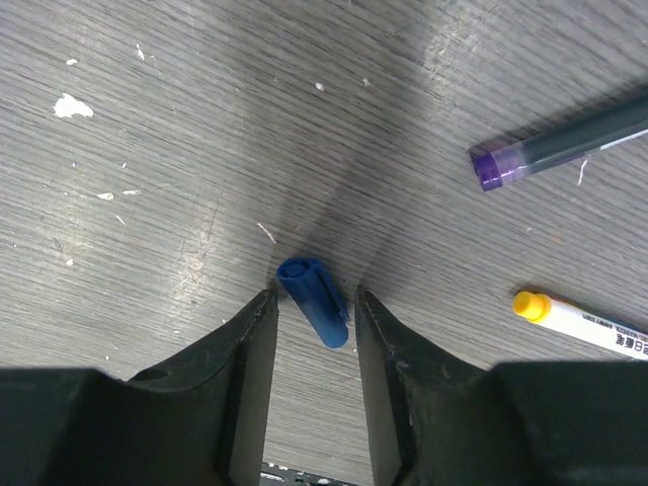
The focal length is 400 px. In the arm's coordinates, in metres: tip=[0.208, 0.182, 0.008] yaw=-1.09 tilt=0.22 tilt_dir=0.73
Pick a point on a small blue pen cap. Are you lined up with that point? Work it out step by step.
Small blue pen cap: pixel (317, 304)
Going straight down, the gripper lands at: (312, 295)
Offset right in the image ~ 0.002 m
Offset up in the image ~ 0.004 m
Image right, in the arm's axes = (cos(yaw), sin(yaw)) = (cos(-1.09), sin(-1.09)) = (0.462, -0.887)
Image up, in the arm's axes = (-sin(yaw), cos(yaw)) = (0.887, 0.462)
Move = offset right * image right + offset up * image up = 0.002 * (0.462, -0.887) + 0.004 * (0.887, 0.462) = (0.004, 0.000) m
Target = tip + move = (0.208, 0.182) + (0.004, 0.000) = (0.212, 0.182) m
Distance to move = sqrt(0.004**2 + 0.000**2) = 0.004 m
Lined up (within 0.02 m)? 0.004 < 0.02, so yes
